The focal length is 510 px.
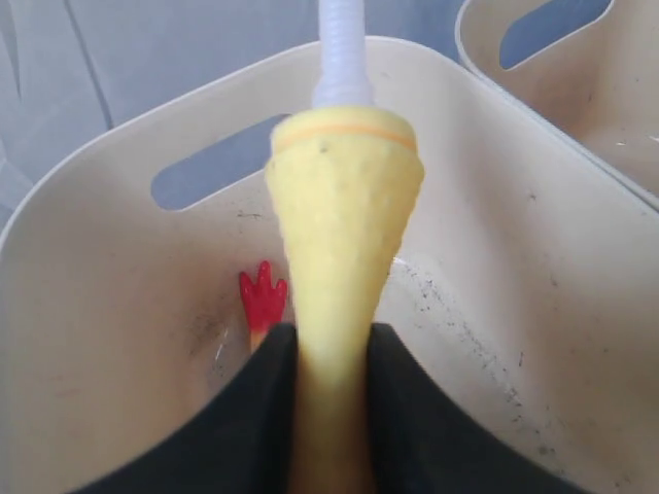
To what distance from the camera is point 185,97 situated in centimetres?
21.1

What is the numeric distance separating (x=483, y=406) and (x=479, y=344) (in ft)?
0.103

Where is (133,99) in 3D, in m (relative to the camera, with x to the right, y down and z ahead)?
(-0.134, -0.085, 0.350)

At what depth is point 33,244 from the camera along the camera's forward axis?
18.6cm

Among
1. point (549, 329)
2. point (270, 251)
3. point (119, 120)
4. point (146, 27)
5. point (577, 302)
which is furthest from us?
point (119, 120)

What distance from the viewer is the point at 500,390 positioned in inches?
9.92

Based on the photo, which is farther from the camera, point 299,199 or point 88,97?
point 88,97

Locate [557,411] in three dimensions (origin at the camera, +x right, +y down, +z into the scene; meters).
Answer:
(0.101, 0.082, 0.225)

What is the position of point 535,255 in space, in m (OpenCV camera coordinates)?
(0.077, 0.012, 0.189)

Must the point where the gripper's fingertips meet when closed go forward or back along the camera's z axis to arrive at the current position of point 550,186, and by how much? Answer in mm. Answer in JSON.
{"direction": "forward", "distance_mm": 49}

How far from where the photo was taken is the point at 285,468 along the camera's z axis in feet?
0.325

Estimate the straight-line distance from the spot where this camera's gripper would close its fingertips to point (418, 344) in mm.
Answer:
169

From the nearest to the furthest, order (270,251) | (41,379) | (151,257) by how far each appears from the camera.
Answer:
(41,379) < (151,257) < (270,251)

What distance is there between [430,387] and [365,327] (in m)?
0.022

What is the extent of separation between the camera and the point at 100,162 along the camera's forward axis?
8.06 inches

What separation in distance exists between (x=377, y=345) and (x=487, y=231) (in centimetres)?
12.7

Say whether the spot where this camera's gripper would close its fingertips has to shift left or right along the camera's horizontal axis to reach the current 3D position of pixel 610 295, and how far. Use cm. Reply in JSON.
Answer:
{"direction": "right", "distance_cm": 8.6}

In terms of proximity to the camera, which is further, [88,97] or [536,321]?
[88,97]

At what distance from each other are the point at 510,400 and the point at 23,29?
331mm

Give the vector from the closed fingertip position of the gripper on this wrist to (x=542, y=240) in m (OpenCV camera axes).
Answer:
(0.074, -0.026, 0.062)

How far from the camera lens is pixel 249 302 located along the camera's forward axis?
27.9 centimetres

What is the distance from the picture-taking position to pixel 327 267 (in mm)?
105

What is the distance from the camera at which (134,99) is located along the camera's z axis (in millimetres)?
351

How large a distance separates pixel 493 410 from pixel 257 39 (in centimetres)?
28.0

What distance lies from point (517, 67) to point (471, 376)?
0.161 metres

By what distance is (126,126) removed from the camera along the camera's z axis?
0.679 feet

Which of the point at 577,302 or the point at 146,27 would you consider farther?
the point at 146,27
